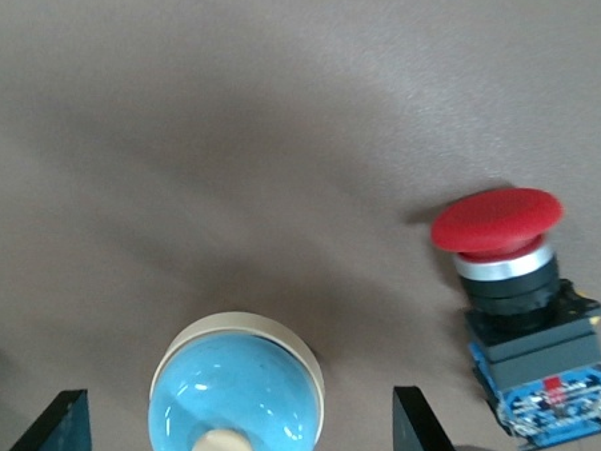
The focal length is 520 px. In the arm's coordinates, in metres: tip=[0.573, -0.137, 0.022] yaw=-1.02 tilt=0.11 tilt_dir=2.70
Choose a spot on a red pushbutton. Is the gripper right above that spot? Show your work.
Red pushbutton: pixel (501, 223)
Going straight down, the gripper lands at: (240, 396)
Offset right in the image ≈ 0.077 m
Offset up in the image ≈ 0.057 m
Image right, in the arm's axes = (cos(yaw), sin(yaw)) = (cos(-1.02), sin(-1.02)) = (0.523, -0.852)
Image up, in the arm's axes = (-sin(yaw), cos(yaw)) = (0.852, 0.523)
Move = offset right * image right + offset up * image up = 0.077 * (0.523, -0.852) + 0.057 * (0.852, 0.523) = (0.089, -0.036) m
Target = tip + move = (0.573, -0.137) + (0.089, -0.036) = (0.662, -0.173) m
Distance to move = sqrt(0.089^2 + (-0.036)^2) = 0.096 m
Lined up (within 0.02 m)? 0.096 >= 0.02, so no
